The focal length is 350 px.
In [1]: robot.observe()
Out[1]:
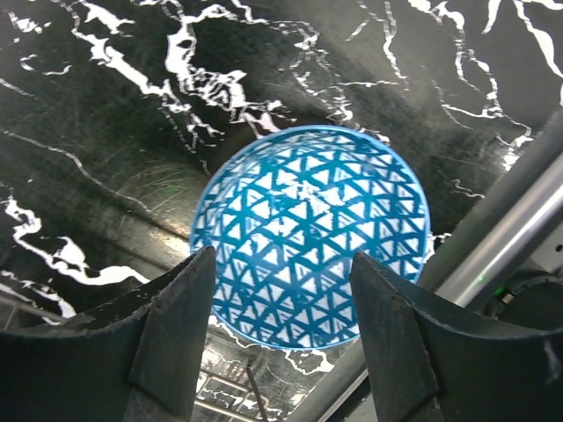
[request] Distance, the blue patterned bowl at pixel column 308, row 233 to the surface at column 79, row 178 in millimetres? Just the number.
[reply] 137
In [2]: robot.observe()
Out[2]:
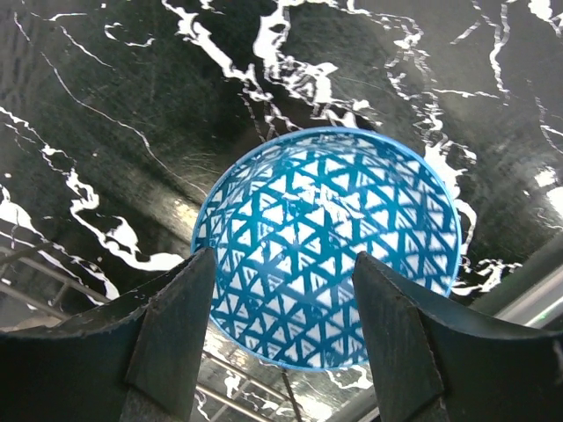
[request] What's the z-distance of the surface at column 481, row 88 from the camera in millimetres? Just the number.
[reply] 182
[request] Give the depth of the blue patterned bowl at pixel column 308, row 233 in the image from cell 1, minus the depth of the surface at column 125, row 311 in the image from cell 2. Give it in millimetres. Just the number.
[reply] 127
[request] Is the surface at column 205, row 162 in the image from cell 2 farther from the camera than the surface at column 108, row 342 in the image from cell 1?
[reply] yes
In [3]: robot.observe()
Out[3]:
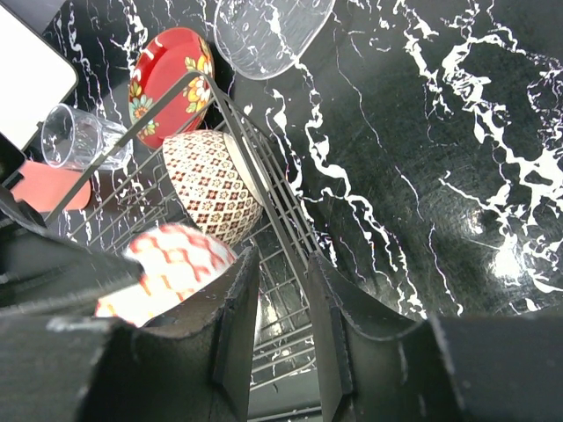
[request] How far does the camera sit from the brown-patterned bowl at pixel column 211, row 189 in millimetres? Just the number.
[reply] 263
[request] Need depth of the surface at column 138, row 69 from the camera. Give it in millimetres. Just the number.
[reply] 465
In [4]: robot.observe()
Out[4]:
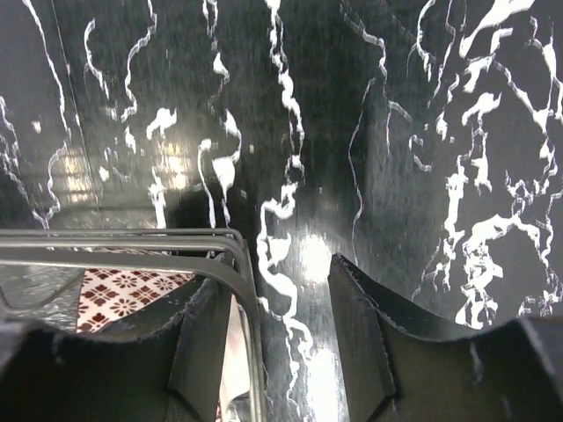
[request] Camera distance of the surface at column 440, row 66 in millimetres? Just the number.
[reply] 192
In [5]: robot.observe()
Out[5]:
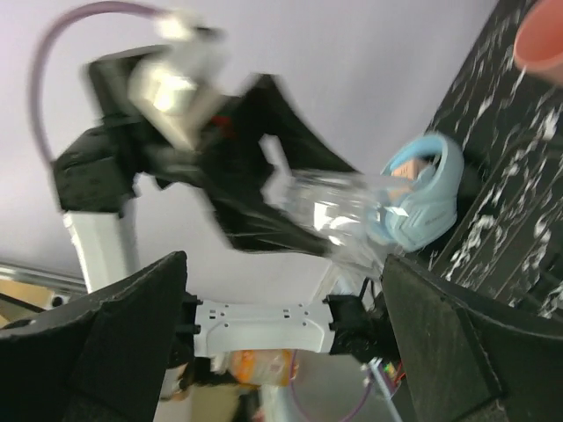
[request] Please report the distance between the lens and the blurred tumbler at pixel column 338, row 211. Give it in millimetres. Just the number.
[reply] 240
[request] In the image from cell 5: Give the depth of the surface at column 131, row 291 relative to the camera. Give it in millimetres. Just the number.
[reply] 98
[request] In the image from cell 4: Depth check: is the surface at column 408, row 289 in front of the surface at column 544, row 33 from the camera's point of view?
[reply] no
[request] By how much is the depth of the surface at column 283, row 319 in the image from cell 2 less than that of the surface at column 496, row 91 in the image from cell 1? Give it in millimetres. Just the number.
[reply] 40
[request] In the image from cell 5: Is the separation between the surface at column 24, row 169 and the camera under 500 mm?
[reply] no
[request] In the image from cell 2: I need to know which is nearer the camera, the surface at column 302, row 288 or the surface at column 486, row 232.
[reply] surface at column 302, row 288
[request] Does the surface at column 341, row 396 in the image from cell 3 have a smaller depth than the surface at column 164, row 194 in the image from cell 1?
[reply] yes
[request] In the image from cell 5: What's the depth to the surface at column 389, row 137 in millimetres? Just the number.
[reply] 736
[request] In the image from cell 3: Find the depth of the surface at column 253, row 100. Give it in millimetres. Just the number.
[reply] 392
